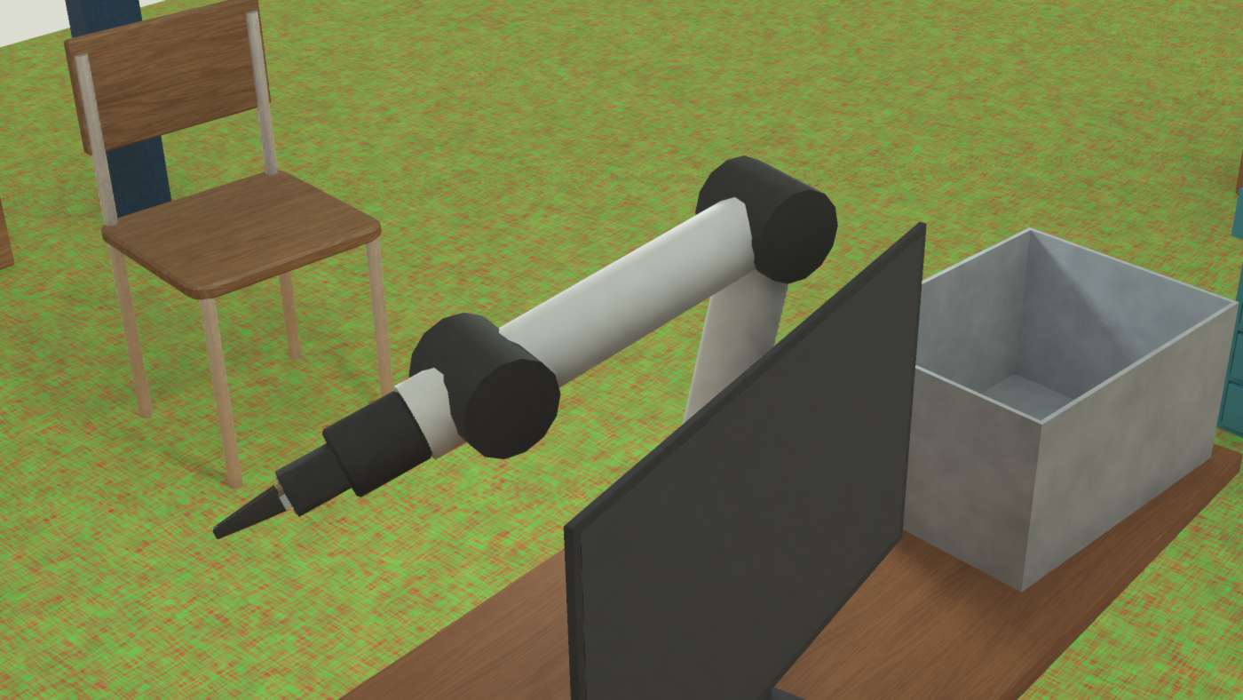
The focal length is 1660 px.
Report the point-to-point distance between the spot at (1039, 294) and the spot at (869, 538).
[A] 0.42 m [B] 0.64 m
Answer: [B]
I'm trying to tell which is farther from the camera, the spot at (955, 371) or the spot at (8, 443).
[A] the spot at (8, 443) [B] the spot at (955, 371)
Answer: [A]
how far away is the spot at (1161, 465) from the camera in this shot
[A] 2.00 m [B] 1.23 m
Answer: [A]
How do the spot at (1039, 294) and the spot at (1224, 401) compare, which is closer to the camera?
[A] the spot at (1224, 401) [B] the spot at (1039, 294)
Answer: [B]
